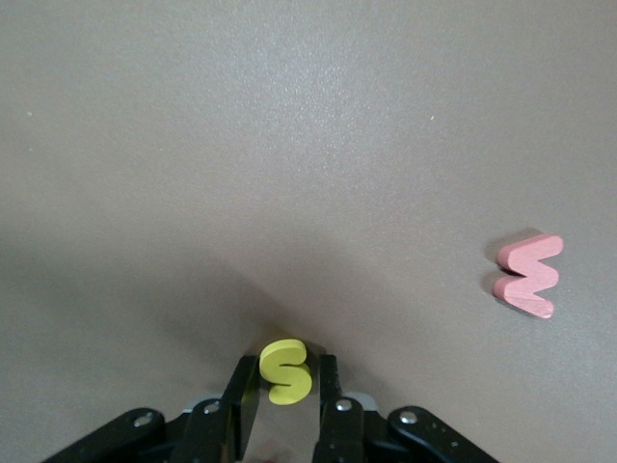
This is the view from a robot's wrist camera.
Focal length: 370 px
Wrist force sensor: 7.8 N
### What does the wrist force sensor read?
7.8 N

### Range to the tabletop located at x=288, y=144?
Depth: 14.8 centimetres.

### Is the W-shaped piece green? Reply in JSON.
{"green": false, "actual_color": "pink"}

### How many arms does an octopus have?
Eight arms

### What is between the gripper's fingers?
A yellow S-shaped letter is between the gripper's fingers.

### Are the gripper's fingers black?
Yes, the gripper's fingers are black.

